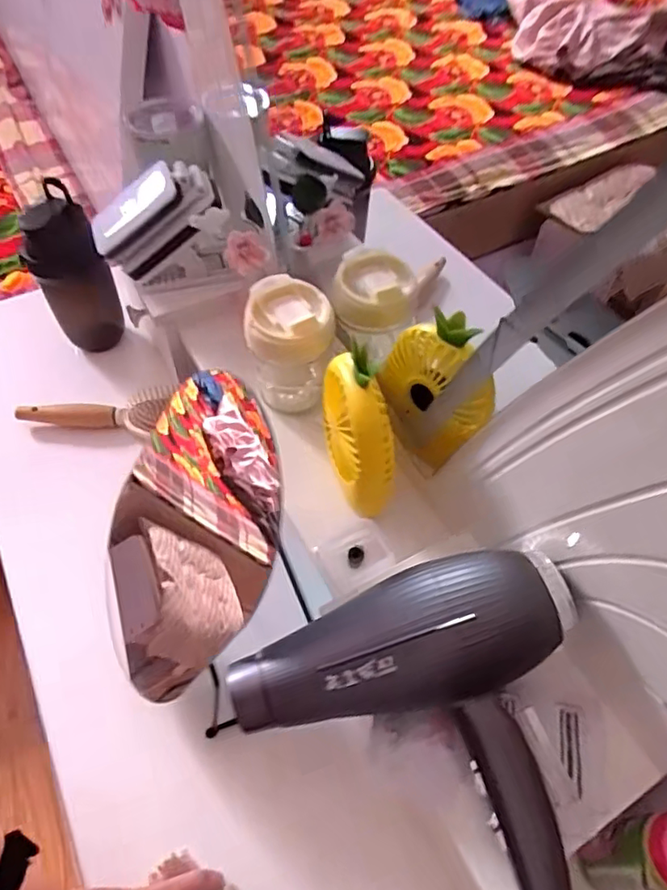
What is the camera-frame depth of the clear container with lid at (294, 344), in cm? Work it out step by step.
Edges: (284, 273), (298, 413)
Physical size parallel to the image plane ~ 12.4 cm
Apparent size = sqrt((298 - 284)**2 + (413 - 273)**2) = 141 px
Focal length ~ 580 px
Distance = focal length * physical size / apparent size = 580 * 12.4 / 141 = 51.0 cm
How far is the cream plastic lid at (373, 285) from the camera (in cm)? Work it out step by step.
Edges: (373, 248), (373, 332)
Physical size parallel to the image plane ~ 7.3 cm
Apparent size = 332 - 248 = 84 px
Distance = focal length * physical size / apparent size = 580 * 7.3 / 84 = 50.4 cm
